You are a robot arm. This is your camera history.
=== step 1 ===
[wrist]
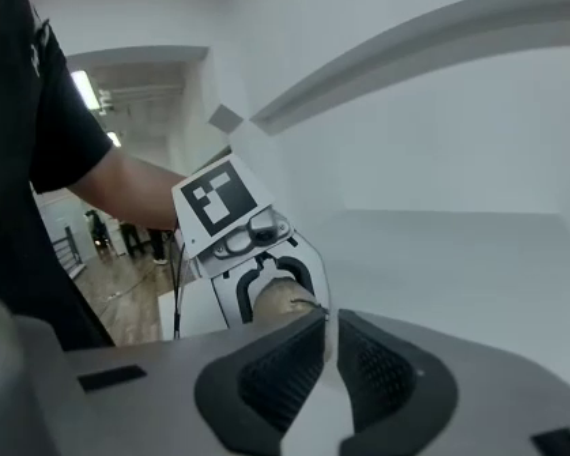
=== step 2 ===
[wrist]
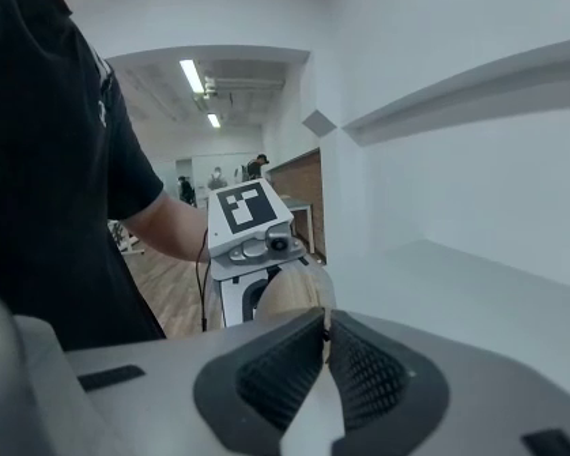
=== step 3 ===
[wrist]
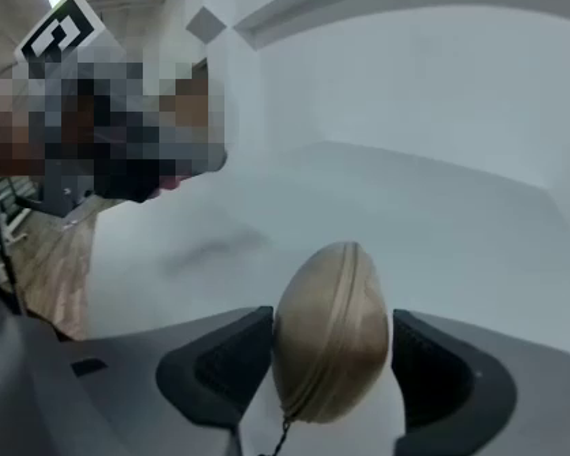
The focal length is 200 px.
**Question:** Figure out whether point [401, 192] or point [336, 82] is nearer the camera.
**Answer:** point [401, 192]

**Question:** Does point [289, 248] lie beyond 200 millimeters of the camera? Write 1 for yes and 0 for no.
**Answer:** 1

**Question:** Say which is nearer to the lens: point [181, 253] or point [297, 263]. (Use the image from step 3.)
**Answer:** point [297, 263]

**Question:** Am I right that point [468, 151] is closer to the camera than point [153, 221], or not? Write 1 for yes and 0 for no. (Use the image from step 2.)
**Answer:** 0

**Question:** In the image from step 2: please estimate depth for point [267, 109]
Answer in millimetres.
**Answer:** 5033

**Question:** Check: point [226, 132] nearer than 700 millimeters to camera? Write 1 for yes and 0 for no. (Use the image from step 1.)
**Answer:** 0

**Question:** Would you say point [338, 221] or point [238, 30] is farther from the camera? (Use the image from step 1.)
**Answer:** point [238, 30]

